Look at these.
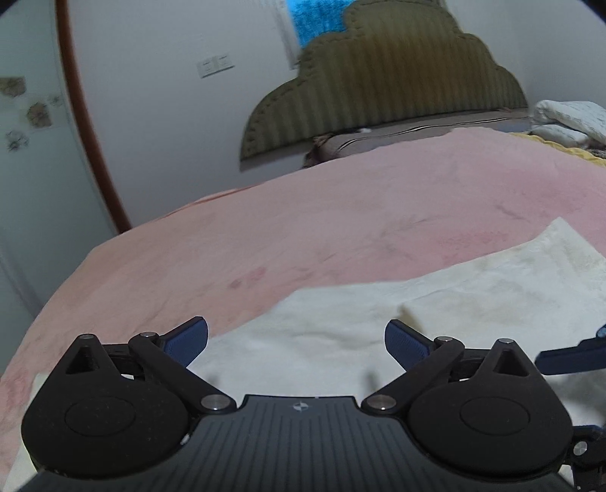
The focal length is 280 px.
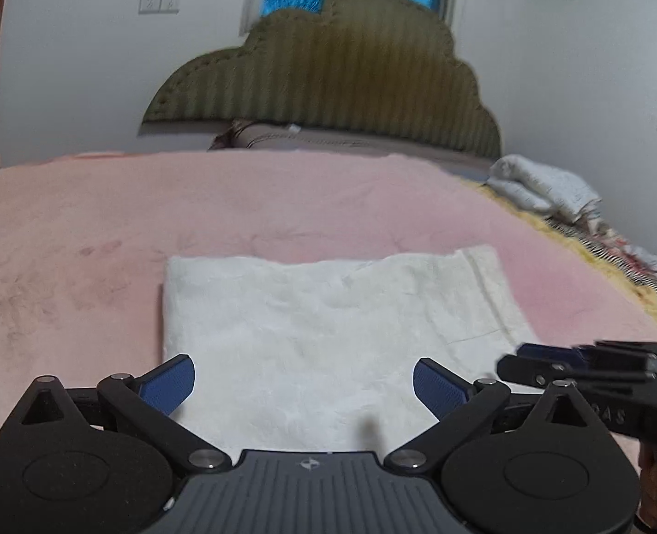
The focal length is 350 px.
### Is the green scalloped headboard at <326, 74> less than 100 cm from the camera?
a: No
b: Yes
a: No

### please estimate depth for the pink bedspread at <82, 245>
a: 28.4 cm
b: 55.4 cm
a: 28.4 cm

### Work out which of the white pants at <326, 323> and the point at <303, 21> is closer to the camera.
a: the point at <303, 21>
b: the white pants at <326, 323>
b: the white pants at <326, 323>

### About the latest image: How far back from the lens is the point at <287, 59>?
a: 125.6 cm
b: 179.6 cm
a: 125.6 cm

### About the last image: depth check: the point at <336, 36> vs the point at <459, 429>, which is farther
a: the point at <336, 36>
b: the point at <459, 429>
a: the point at <336, 36>

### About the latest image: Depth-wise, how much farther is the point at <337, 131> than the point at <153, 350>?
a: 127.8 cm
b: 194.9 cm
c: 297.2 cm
a: 127.8 cm

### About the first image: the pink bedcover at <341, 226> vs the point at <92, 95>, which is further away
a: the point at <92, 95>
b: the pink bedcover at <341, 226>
a: the point at <92, 95>

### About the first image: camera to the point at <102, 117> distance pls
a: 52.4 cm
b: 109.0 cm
b: 109.0 cm

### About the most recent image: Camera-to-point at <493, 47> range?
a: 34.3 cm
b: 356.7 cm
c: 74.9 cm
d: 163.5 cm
d: 163.5 cm

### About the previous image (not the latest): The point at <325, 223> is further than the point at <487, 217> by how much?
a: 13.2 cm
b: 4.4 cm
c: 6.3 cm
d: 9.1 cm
d: 9.1 cm

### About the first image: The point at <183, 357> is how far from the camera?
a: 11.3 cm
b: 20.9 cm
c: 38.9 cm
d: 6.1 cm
a: 11.3 cm

